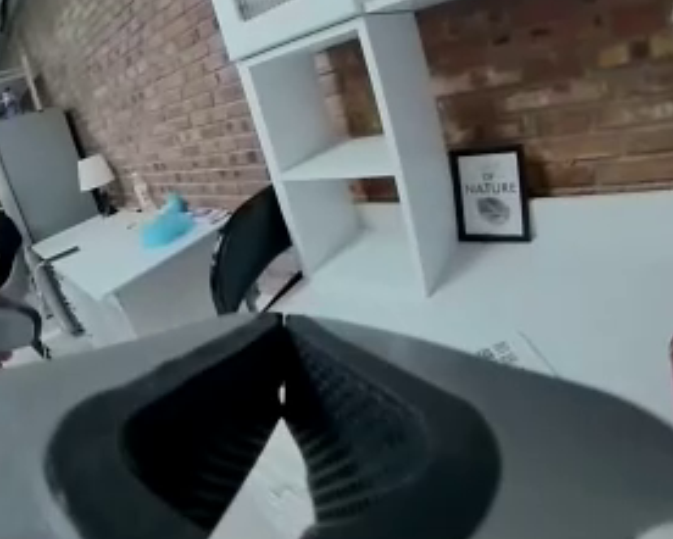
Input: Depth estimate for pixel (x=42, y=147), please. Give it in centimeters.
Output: That's 183.7 centimeters.
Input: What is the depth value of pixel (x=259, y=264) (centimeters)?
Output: It's 83.0 centimeters away.
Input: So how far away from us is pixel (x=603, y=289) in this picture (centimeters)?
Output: 57.7 centimeters, roughly.
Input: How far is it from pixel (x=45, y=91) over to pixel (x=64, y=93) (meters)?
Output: Around 0.514 meters.
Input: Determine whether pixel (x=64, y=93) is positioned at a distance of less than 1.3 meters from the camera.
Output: Nope.
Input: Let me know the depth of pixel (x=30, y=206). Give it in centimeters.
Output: Around 184.2 centimeters.
